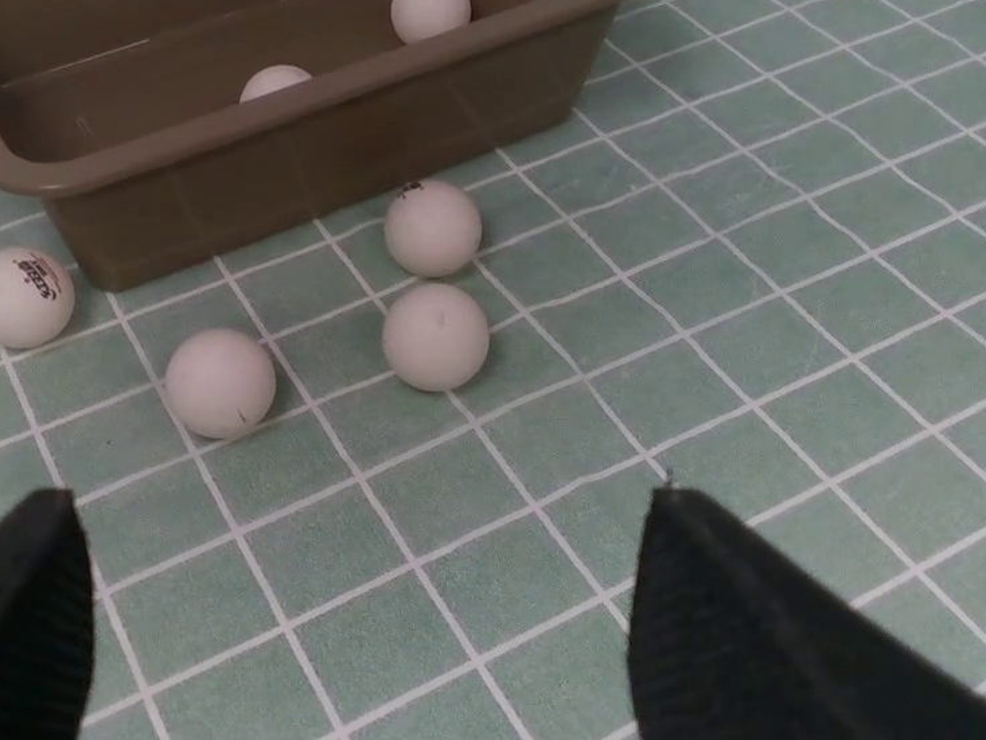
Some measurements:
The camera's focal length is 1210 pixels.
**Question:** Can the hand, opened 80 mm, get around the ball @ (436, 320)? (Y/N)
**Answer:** Y

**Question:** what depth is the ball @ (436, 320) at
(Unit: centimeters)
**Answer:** about 43.9 cm

